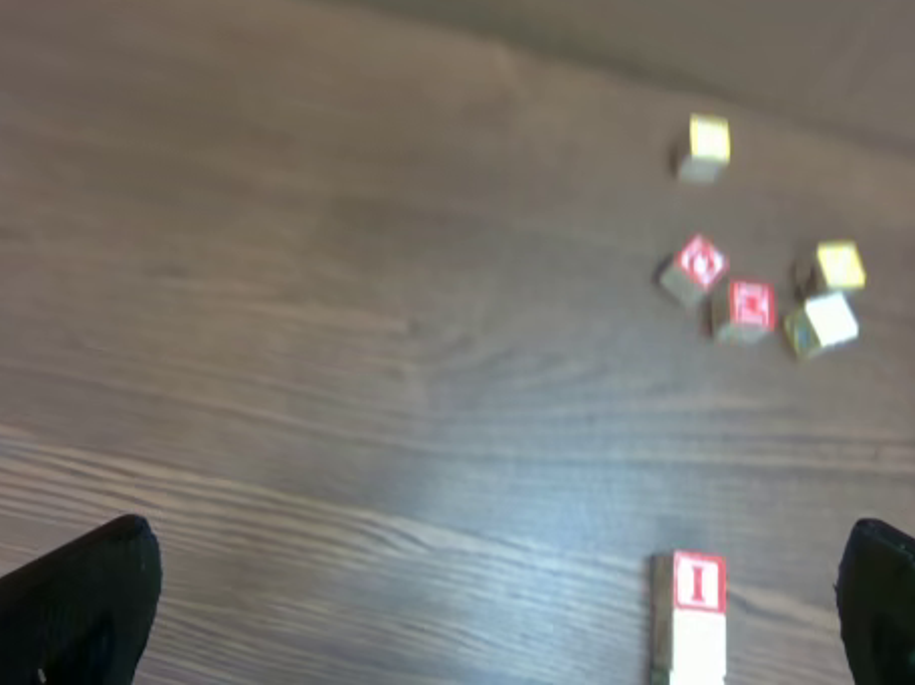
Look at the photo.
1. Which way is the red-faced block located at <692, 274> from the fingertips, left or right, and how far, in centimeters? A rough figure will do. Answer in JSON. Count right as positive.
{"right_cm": 13}
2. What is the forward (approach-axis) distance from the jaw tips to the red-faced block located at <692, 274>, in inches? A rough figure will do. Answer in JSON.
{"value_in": 13}
